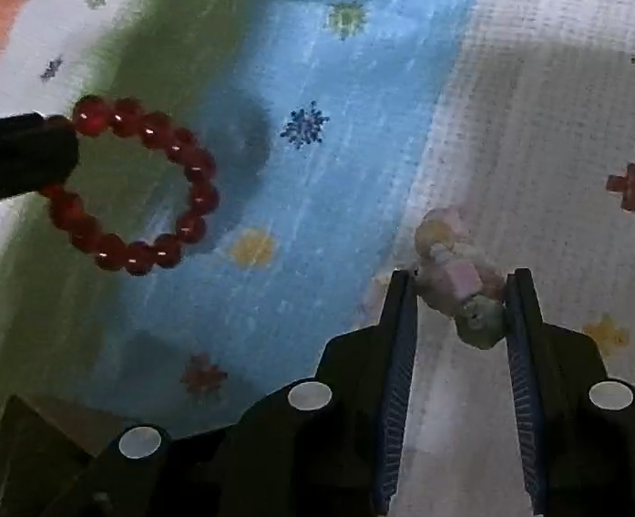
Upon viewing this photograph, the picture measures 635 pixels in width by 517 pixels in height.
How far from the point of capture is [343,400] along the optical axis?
3.42 inches

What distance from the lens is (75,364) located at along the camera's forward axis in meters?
0.25

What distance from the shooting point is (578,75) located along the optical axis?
205 millimetres

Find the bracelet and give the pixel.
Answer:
(153, 192)

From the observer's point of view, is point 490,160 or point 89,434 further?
point 89,434

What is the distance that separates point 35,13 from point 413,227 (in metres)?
0.34

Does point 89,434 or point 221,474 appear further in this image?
point 89,434

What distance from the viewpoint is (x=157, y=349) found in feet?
0.78

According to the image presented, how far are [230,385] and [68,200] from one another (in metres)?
0.10

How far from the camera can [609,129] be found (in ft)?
0.64

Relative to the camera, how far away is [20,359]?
25.7cm

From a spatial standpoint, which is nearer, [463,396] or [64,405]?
[463,396]

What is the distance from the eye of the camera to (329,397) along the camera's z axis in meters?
0.09

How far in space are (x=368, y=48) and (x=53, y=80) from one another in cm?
20.8

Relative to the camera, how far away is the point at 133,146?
275 millimetres

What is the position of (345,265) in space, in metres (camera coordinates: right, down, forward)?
(0.011, 0.003, 0.220)

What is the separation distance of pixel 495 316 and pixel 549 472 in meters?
0.05

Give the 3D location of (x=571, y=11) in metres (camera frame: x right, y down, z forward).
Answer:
(0.111, -0.110, 0.214)
